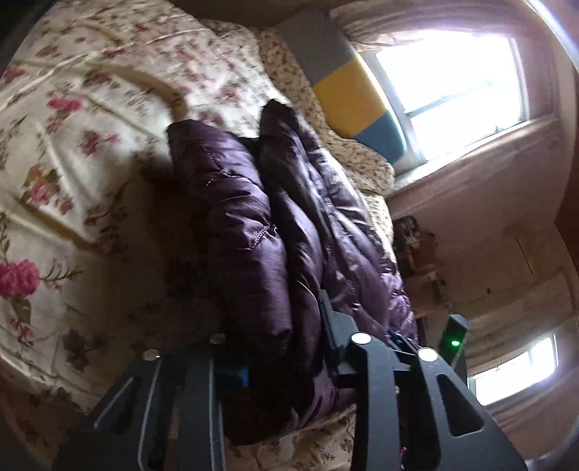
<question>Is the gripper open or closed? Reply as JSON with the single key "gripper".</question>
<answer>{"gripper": "open"}</answer>
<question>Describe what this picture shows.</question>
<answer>A wide-angle, tilted view of a room shows a dark gripper at the bottom edge in front of a shiny purple garment lying on floral fabric, with bright windows on the right.</answer>
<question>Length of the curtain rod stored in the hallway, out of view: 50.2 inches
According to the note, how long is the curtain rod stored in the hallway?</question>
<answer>The curtain rod is 50.2 inches long.</answer>
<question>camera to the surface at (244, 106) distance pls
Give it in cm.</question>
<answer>Its depth is about 31.5 centimetres.</answer>
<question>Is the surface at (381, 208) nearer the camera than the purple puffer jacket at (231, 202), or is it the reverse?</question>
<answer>The purple puffer jacket at (231, 202) is closest.</answer>
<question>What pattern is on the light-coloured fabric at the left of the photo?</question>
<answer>Floral print</answer>
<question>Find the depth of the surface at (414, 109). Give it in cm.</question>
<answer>Around 122.3 centimetres.</answer>
